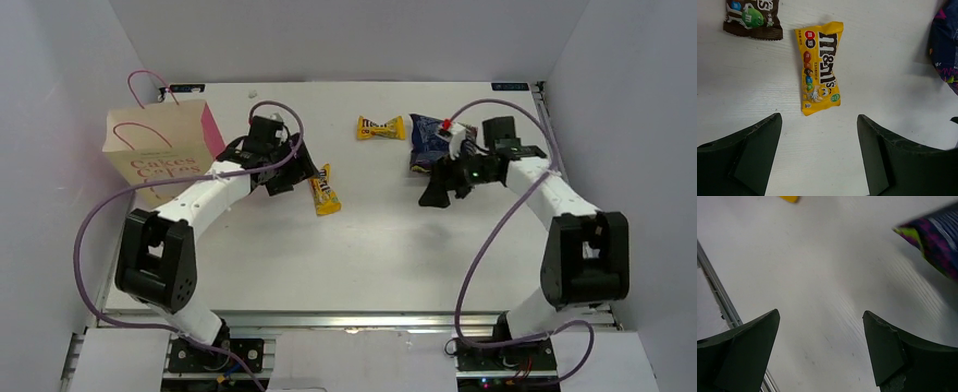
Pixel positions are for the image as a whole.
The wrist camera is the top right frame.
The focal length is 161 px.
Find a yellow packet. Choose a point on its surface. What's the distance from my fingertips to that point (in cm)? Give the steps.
Where the fingertips would meet: at (818, 117), depth ≈ 14.9 cm
Yellow packet: at (819, 67), depth ≈ 21.0 cm
Forward = object depth - fingertip depth = 21.0 - 14.9 = 6.1 cm
Right of the fingertips ≈ -0.1 cm
Down from the fingertips ≈ -5.8 cm
Total distance = sqrt(forward^2 + right^2 + down^2) = sqrt(6.1^2 + (-0.1)^2 + (-5.8)^2) = 8.4 cm
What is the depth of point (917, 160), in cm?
5.2
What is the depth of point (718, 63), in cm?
18.3
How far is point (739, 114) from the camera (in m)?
0.211
